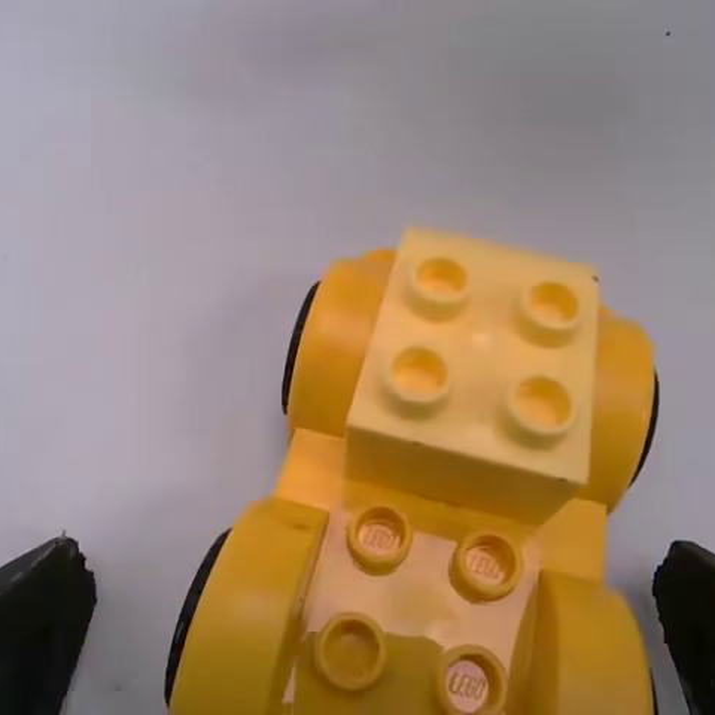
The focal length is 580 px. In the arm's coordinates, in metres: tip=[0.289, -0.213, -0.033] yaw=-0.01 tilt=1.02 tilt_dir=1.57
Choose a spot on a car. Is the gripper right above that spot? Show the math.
Car: at (398, 505)
Where the gripper would land: (368, 574)
Error right in the picture ~ 0.004 m
Error up in the picture ~ 0.007 m
Picture right, in the arm's axes = (cos(yaw), sin(yaw)) = (cos(-0.01), sin(-0.01)) = (1.000, -0.010)
Picture up, in the arm's axes = (-sin(yaw), cos(yaw)) = (0.010, 1.000)
Move = error right * picture right + error up * picture up = 0.004 * (1.000, -0.010) + 0.007 * (0.010, 1.000) = (0.004, 0.007) m
Target = tip + move = (0.289, -0.213) + (0.004, 0.007) = (0.293, -0.206) m
Distance to move = sqrt(0.004**2 + 0.007**2) = 0.008 m
Lined up (within 0.02 m)? 0.008 < 0.02, so yes
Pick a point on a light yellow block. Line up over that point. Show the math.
Light yellow block: at (481, 350)
Where the gripper would land: (368, 574)
Error right in the picture ~ 0.016 m
Error up in the picture ~ 0.023 m
Picture right, in the arm's axes = (cos(yaw), sin(yaw)) = (cos(-0.01), sin(-0.01)) = (1.000, -0.010)
Picture up, in the arm's axes = (-sin(yaw), cos(yaw)) = (0.010, 1.000)
Move = error right * picture right + error up * picture up = 0.016 * (1.000, -0.010) + 0.023 * (0.010, 1.000) = (0.016, 0.023) m
Target = tip + move = (0.289, -0.213) + (0.016, 0.023) = (0.305, -0.190) m
Distance to move = sqrt(0.016**2 + 0.023**2) = 0.028 m
Lined up to begin with (within 0.02 m)? 0.028 >= 0.02, so no
